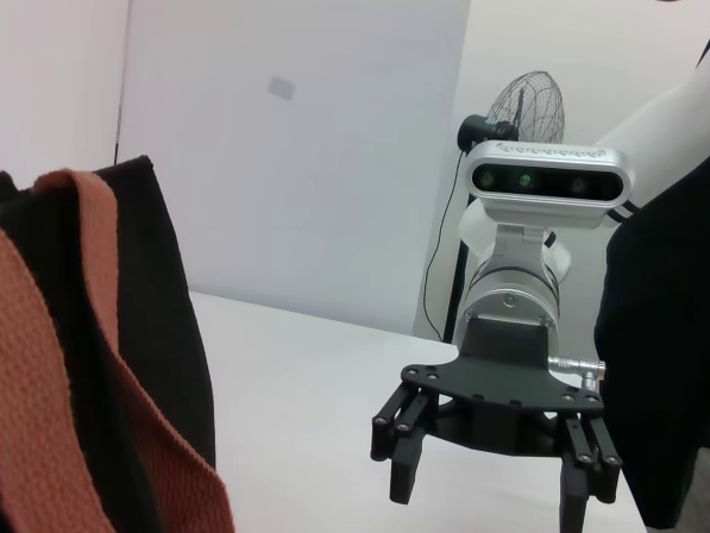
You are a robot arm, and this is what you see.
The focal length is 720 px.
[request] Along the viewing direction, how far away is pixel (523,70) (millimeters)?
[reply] Depth: 2819 millimeters.
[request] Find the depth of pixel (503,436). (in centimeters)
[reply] I'd say 34.1 centimeters.
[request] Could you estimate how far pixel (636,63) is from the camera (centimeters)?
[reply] Roughly 276.8 centimeters.
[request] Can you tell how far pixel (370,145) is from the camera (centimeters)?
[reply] Roughly 91.8 centimeters from the viewpoint.
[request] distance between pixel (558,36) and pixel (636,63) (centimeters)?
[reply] Close to 31.2 centimeters.
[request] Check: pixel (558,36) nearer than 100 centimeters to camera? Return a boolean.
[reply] False
